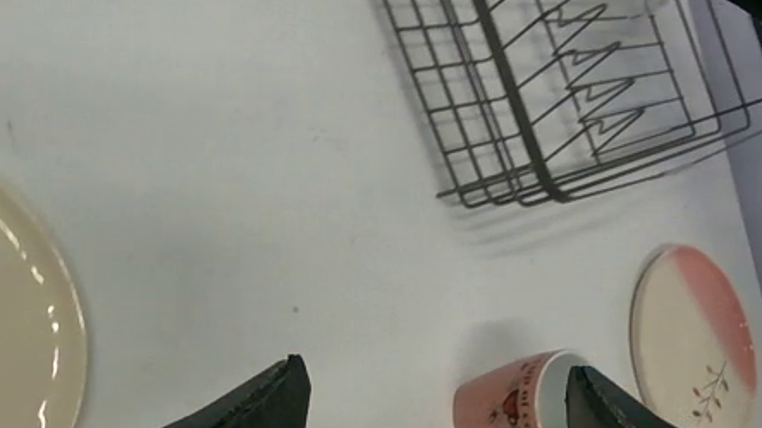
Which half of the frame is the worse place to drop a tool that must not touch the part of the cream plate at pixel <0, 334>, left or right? left
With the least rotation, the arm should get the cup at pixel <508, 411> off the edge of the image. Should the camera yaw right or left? left
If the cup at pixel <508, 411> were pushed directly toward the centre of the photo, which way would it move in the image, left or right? left
